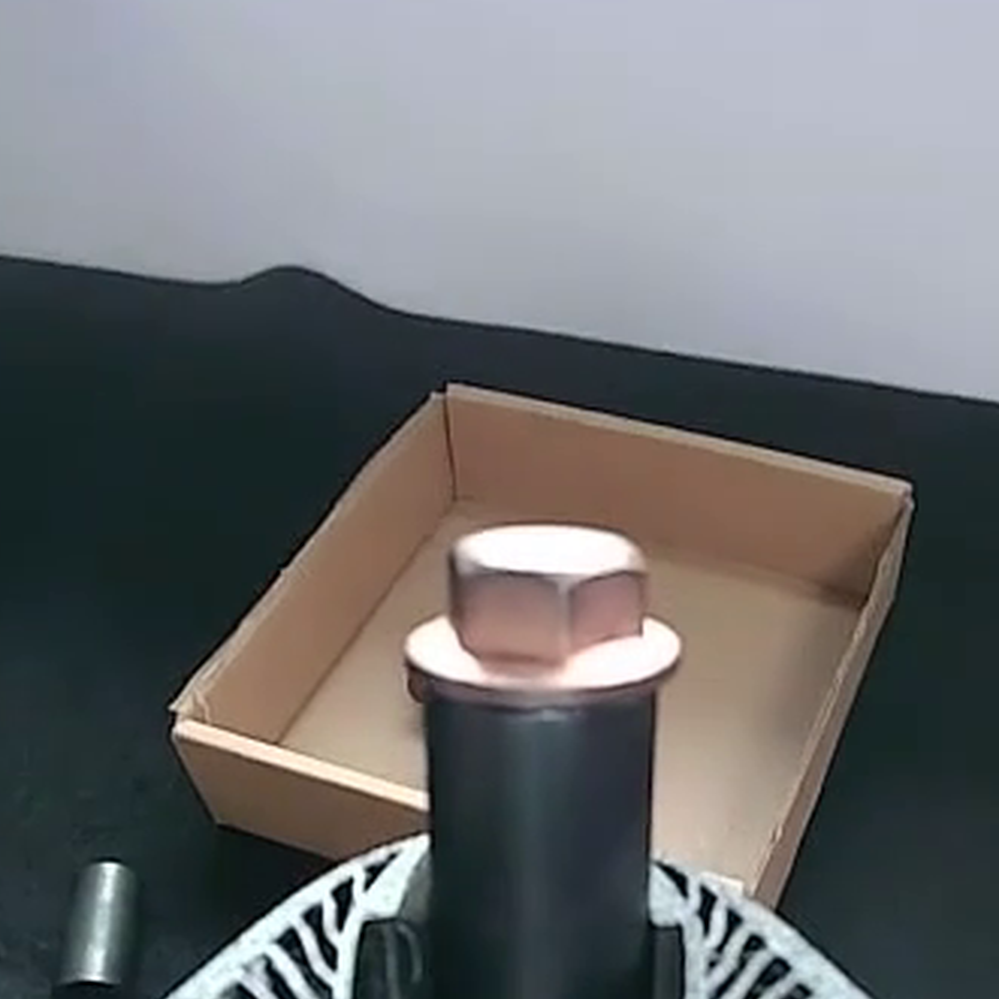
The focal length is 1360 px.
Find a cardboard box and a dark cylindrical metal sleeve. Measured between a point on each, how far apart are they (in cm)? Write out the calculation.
Cardboard box: pixel (771, 550), depth ≈ 42.6 cm
Dark cylindrical metal sleeve: pixel (541, 792), depth ≈ 11.1 cm
Difference across the image ≈ 7.4 cm
Depth difference = 42.6 − 11.1 = 31.5 cm
Distance = √(difference across the image² + depth difference²) = √(7.4² + 31.5²) = 32.4 cm
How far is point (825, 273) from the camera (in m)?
0.49
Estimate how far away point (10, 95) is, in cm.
56.9
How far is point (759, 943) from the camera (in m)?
0.12
